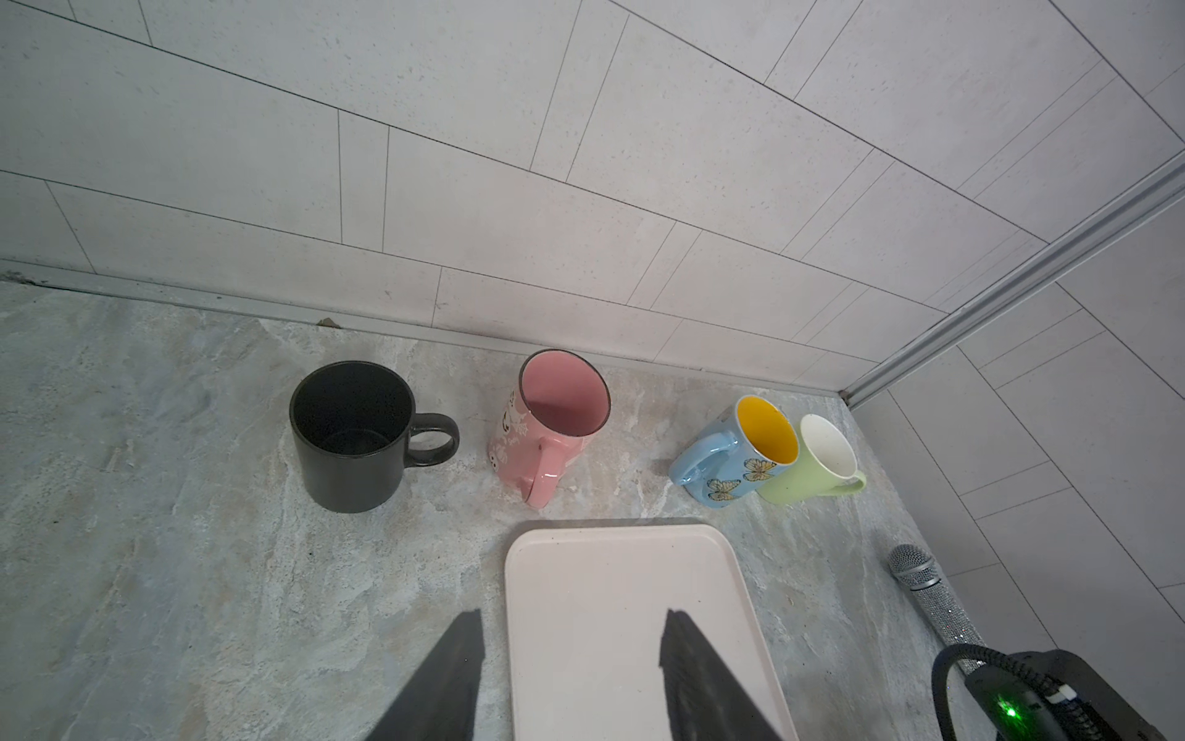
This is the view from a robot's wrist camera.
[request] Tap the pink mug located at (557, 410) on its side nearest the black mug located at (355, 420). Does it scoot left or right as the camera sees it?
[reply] right
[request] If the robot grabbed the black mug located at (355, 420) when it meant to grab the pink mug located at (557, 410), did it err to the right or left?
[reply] left
